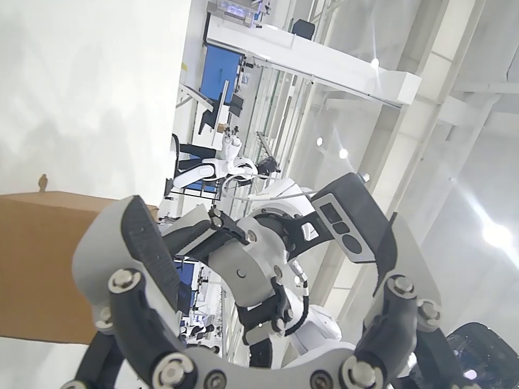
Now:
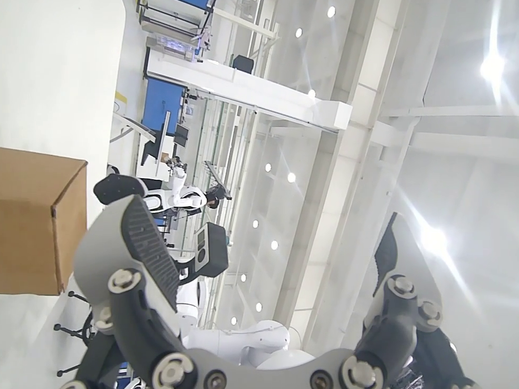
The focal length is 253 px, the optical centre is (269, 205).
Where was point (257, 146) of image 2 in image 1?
[310, 119]
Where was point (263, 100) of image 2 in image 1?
[321, 69]
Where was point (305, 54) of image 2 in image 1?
[373, 17]
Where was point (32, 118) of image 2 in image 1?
[110, 87]
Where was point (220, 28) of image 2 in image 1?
out of view
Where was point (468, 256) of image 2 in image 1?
out of view
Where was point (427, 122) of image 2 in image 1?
[508, 100]
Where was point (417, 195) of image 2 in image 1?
[486, 184]
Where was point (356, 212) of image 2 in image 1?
[413, 196]
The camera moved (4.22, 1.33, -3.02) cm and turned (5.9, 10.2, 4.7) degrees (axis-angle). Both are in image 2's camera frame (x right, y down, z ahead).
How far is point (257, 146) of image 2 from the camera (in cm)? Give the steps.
In image 1: (310, 119)
Lens distortion: small
Without the rotation = (310, 119) rotated by (-5.9, -10.2, -4.7) degrees = (258, 147)
Disparity in x = 258 - 257 = 1 px, too small to triangulate
Estimated depth ~ 662.0 cm
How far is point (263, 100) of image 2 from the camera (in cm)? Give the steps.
In image 1: (321, 69)
Lens distortion: small
Without the rotation = (321, 69) rotated by (-5.9, -10.2, -4.7) degrees = (264, 101)
Disparity in x = 264 - 263 = 1 px, too small to triangulate
Estimated depth ~ 468.3 cm
